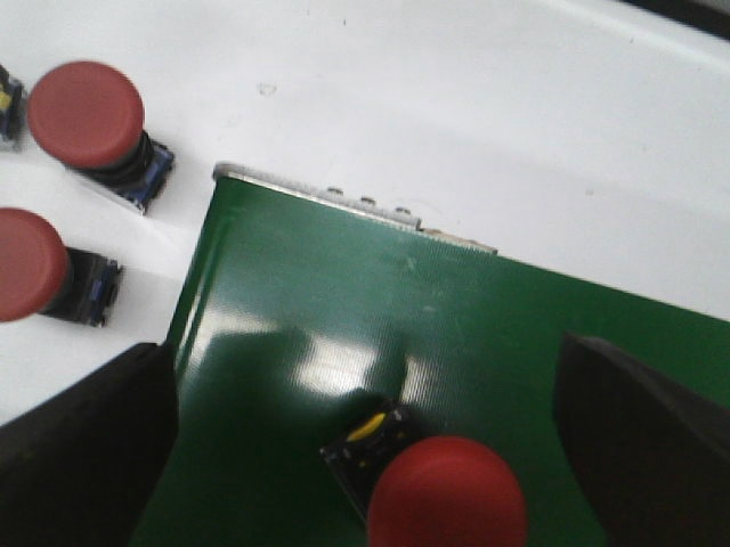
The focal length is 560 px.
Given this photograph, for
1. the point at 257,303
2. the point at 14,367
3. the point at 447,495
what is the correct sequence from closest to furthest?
the point at 447,495
the point at 257,303
the point at 14,367

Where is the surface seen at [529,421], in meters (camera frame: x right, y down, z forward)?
(0.061, 0.065, 0.210)

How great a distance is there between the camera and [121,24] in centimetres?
28.4

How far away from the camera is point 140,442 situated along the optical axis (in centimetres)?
8.8

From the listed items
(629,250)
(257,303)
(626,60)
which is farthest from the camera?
(626,60)

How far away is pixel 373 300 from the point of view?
0.21m

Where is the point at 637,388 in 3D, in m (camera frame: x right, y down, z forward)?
(0.039, 0.020, 0.081)

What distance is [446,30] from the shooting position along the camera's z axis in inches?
12.30

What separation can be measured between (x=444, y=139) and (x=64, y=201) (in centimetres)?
19.0

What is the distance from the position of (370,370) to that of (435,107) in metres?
0.16

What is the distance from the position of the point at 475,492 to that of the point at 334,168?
7.47 inches

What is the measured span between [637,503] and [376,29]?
0.28m

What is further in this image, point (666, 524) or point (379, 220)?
point (379, 220)

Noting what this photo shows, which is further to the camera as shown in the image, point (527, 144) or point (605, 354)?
point (527, 144)

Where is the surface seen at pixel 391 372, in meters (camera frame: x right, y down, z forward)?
(0.009, 0.046, 0.205)

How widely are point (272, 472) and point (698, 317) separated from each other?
176 mm

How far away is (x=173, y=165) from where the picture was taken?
0.901 ft

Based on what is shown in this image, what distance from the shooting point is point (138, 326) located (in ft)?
0.85

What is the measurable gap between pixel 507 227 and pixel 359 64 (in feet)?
0.39

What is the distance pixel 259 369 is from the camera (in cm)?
19.8

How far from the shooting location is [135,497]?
0.285 ft

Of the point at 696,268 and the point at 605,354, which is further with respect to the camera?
the point at 696,268

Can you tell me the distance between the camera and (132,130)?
20.2cm
